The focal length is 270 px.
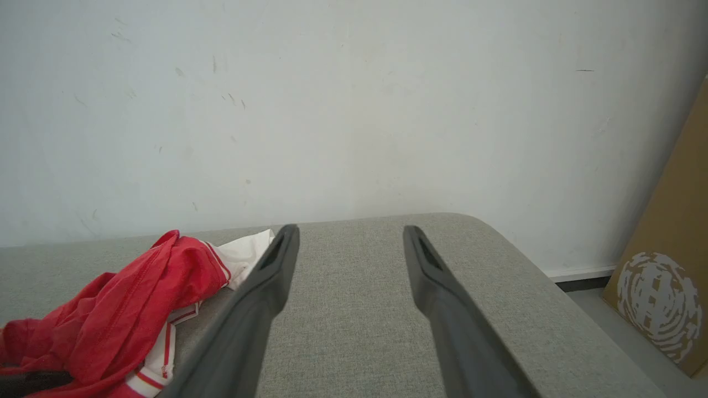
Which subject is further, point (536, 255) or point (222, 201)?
point (536, 255)

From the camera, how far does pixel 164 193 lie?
0.559 meters

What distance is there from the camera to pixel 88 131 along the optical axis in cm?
49.5

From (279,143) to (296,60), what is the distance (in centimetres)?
15.3

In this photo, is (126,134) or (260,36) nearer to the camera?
(260,36)

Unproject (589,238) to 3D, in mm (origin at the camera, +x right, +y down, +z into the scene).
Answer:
(610, 105, 684)

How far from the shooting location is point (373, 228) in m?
0.449

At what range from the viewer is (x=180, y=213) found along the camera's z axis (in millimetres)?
581

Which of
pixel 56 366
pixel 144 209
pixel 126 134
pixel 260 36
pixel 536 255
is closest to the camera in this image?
pixel 56 366

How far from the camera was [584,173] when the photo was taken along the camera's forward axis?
60.1 centimetres

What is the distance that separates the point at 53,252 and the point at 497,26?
837 mm

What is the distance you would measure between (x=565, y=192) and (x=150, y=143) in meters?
0.887

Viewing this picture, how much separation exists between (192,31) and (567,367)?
2.131 ft

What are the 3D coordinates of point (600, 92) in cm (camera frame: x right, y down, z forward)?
(49.6, -21.0, 52.4)

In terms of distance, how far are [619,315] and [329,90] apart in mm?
882

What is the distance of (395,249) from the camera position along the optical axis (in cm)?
38.4

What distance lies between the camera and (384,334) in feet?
0.840

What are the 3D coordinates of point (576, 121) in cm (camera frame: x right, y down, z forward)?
(46.0, -15.7, 54.6)

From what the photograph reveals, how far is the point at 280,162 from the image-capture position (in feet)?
1.790

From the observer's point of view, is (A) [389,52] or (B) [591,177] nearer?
(A) [389,52]

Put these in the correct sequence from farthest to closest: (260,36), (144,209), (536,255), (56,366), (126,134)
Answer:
1. (536,255)
2. (144,209)
3. (126,134)
4. (260,36)
5. (56,366)

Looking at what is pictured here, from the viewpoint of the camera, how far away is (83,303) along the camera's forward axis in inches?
8.84

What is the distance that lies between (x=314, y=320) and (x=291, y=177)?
0.345 metres
